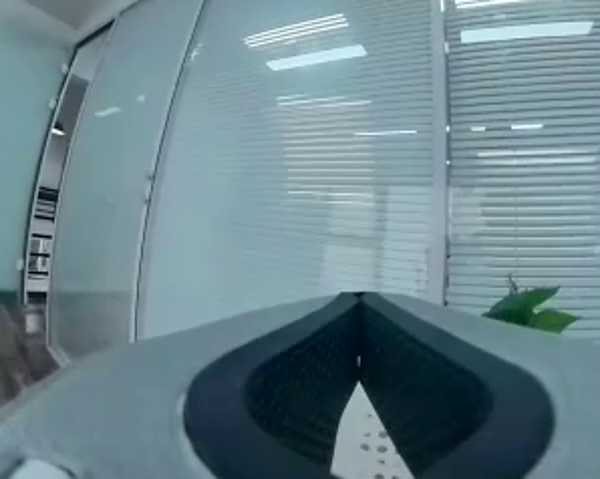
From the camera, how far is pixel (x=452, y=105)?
Approx. 64.7cm
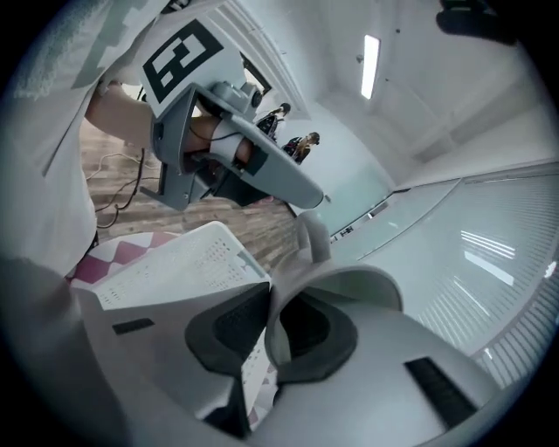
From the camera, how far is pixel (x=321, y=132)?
Approx. 302.3cm
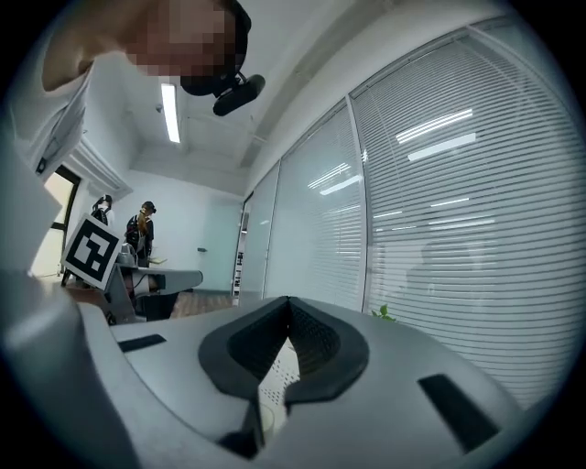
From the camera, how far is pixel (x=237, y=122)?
Approx. 225.4cm
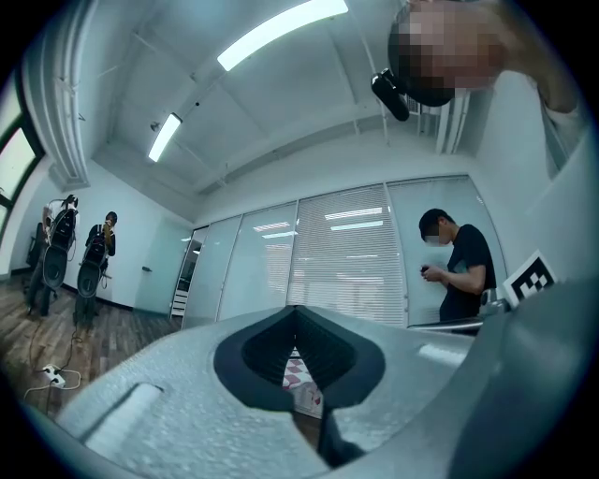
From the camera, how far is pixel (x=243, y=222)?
Approx. 235.6cm
